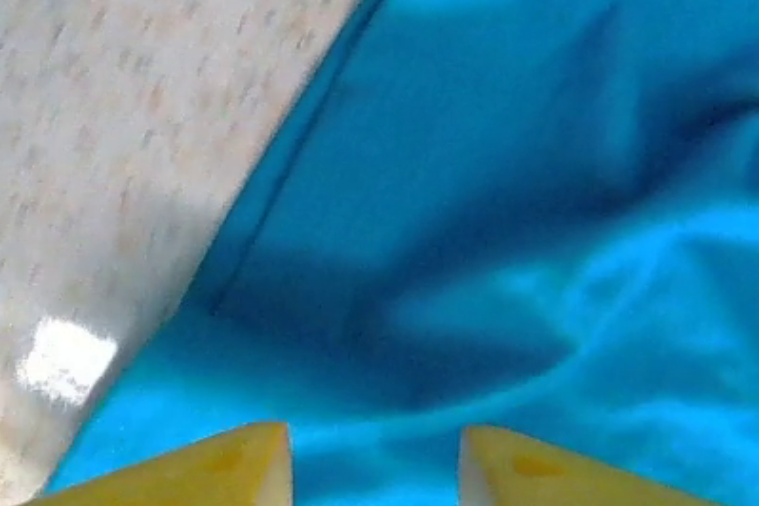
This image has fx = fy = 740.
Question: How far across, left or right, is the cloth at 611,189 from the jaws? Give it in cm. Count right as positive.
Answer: 5.8

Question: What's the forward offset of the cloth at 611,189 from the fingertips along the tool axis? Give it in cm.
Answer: 9.7

